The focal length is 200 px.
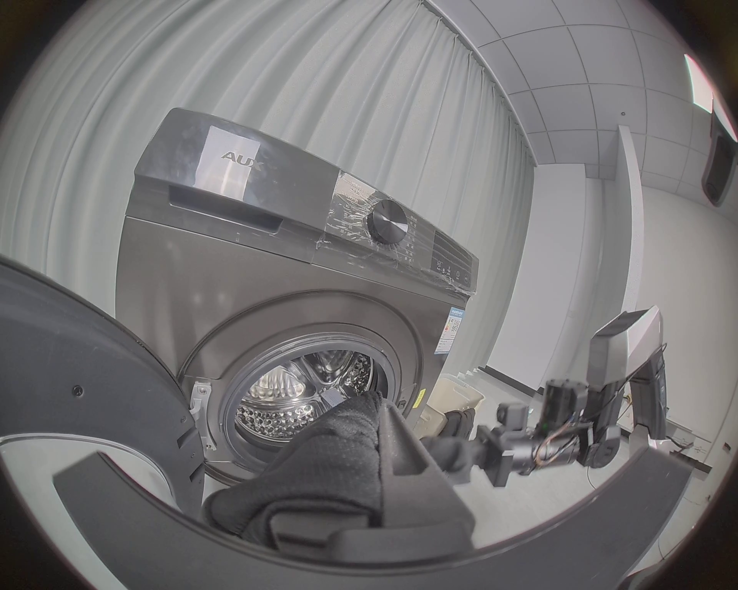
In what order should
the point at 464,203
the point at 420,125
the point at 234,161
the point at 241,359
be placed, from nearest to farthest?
the point at 234,161 < the point at 241,359 < the point at 420,125 < the point at 464,203

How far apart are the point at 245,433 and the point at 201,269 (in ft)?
1.061

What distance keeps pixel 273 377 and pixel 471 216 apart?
1471 millimetres

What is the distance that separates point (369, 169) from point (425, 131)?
1.584 feet

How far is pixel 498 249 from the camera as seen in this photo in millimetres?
1611

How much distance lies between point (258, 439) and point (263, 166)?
465 millimetres

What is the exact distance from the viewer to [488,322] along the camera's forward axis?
1878 mm

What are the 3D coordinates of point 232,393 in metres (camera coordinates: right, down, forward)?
(-0.178, 0.129, 0.213)

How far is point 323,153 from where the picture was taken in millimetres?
673

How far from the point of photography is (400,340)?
1.174ft

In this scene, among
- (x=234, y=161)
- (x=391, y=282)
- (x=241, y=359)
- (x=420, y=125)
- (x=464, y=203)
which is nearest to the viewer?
(x=234, y=161)

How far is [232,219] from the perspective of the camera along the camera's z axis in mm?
170

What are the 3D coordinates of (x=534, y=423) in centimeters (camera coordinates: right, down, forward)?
(138.6, 108.0, 117.3)

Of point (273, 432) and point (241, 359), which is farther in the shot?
point (273, 432)

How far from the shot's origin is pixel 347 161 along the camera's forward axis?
0.731 meters

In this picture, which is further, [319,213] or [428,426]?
[428,426]

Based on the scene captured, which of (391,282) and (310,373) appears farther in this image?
(310,373)

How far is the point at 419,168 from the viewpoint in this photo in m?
0.932

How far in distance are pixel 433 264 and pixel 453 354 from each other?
5.148ft

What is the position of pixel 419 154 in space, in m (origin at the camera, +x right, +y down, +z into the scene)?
(0.270, -0.748, 0.908)

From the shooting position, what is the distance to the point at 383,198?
260mm

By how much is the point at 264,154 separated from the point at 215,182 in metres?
0.059

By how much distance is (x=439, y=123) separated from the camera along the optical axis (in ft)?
3.024
